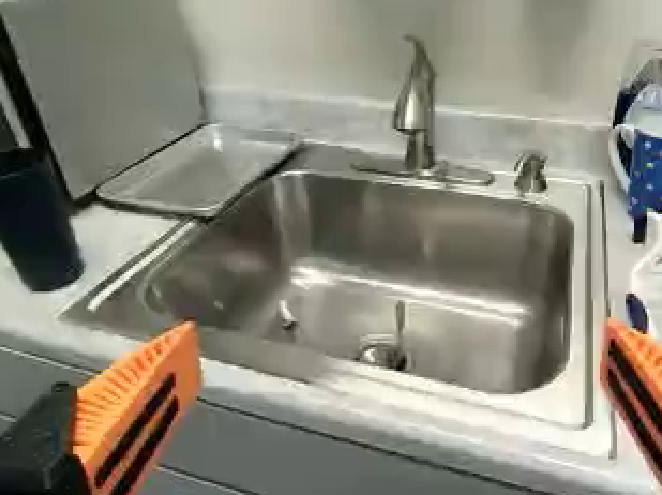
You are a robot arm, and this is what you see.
**Question:** Kindly provide the distance between the metal tray @ (200, 174) and the spot at (420, 183). Report lengths in cm. Round it. Say it as you would aloud.
**Answer:** Thirty-nine centimetres

**Question:** Tell me: the spot at (420, 183) or the spot at (318, 487), which is nearer the camera?
**Answer:** The spot at (318, 487)

**Question:** Check: the metal tray @ (200, 174) nearer than 200 centimetres to camera?
**Answer:** Yes

**Question:** How far from the camera would you say the spot at (440, 425) is in cm? Round it. Say it as you would aloud.
**Answer:** Forty-seven centimetres

**Question:** Which is closer to the camera if you compare the spot at (577, 455) and the spot at (187, 264)?
**Answer:** The spot at (577, 455)

